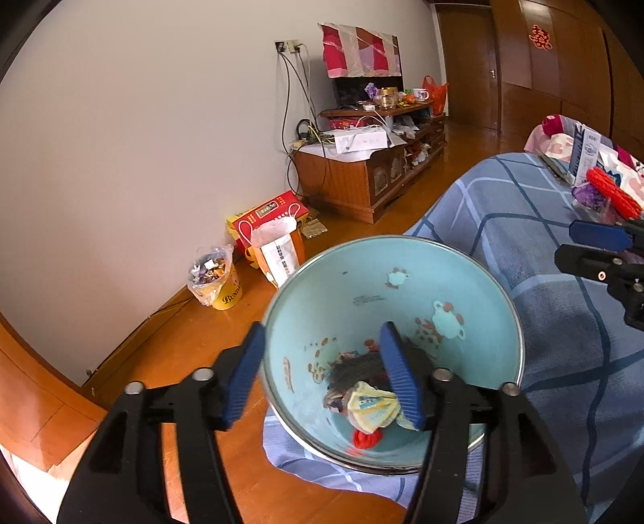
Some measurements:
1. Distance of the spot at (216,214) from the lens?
about 112.3 centimeters
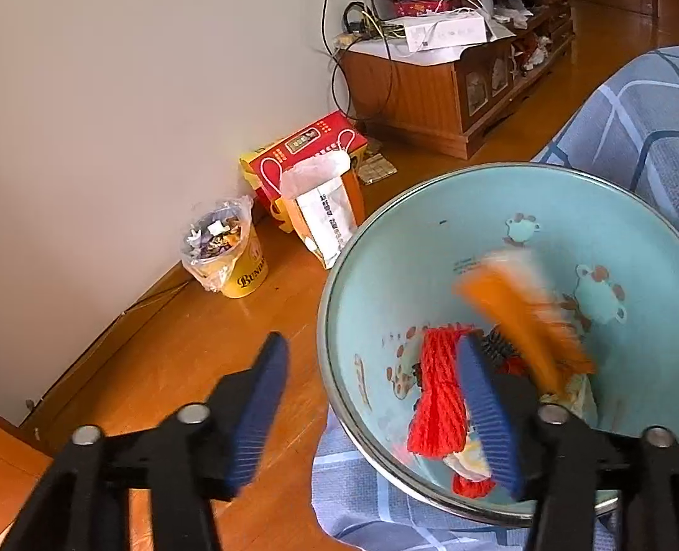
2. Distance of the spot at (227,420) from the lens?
about 7.8 centimeters
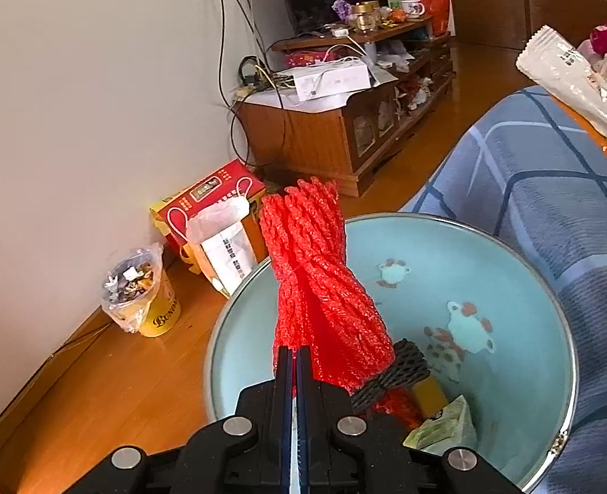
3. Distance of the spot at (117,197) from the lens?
about 106.4 centimeters
